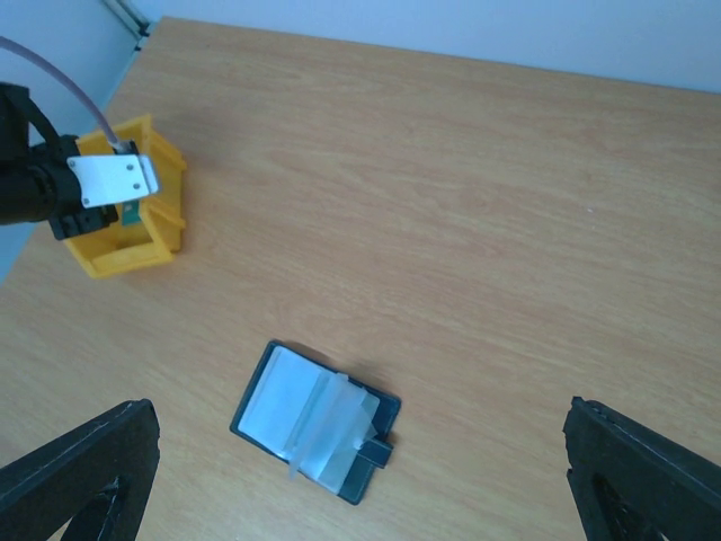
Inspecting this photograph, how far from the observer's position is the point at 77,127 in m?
0.73

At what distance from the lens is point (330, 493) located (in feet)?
1.38

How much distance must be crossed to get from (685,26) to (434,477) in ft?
1.52

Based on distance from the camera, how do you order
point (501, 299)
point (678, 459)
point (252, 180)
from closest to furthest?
1. point (678, 459)
2. point (501, 299)
3. point (252, 180)

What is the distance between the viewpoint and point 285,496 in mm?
433

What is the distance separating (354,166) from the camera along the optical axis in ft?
1.74

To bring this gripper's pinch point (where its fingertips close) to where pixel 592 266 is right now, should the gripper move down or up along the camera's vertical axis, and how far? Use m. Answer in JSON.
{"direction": "up", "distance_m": 0.035}

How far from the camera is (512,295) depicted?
1.416 ft

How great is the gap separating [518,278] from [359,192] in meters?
0.20

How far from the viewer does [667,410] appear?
367mm

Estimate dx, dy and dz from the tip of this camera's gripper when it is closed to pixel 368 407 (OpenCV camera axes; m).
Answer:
(0.010, 0.097, 0.317)

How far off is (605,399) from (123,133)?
0.61 metres

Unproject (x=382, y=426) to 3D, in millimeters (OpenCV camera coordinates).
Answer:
(24, 152, 422)

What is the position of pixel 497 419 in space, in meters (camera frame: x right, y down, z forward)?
(0.127, 0.139, 0.401)

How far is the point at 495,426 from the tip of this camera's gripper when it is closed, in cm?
34.7

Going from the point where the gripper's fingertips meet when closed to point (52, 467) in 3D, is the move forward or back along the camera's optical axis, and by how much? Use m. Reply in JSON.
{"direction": "back", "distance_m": 0.030}

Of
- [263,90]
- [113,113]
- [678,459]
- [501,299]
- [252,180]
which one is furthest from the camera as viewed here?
[113,113]

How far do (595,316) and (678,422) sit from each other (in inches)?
4.11

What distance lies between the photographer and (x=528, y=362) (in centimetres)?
40.9

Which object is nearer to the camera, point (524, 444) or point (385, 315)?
point (524, 444)

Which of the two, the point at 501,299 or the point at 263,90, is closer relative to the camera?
the point at 501,299

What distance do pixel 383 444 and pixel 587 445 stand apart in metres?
0.35

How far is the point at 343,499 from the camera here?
41.7cm

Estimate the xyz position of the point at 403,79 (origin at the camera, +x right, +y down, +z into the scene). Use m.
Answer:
(0.058, -0.233, 0.548)

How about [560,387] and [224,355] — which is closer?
[560,387]

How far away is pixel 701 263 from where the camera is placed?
0.39 meters

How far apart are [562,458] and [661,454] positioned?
362 mm
